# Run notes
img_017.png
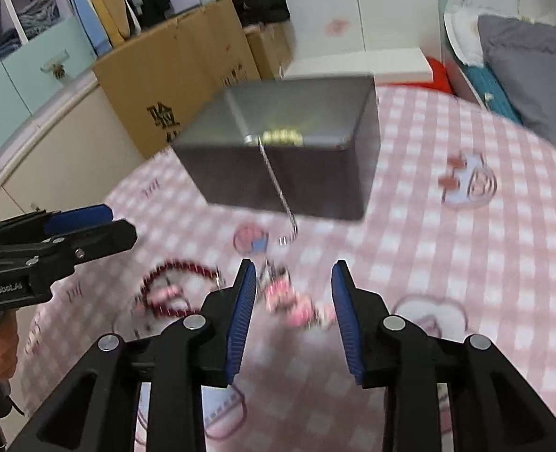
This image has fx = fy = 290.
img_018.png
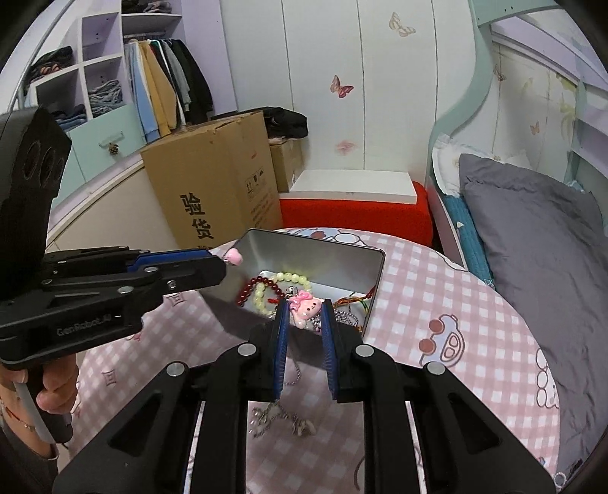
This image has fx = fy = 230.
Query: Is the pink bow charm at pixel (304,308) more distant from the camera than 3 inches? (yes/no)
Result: Yes.
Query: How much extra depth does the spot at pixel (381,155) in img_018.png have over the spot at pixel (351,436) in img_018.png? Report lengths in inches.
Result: 42.2 inches.
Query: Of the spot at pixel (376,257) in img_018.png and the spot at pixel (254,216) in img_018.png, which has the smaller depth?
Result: The spot at pixel (376,257) in img_018.png.
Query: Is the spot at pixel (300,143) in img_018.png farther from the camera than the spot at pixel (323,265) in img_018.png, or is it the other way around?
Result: The spot at pixel (300,143) in img_018.png.
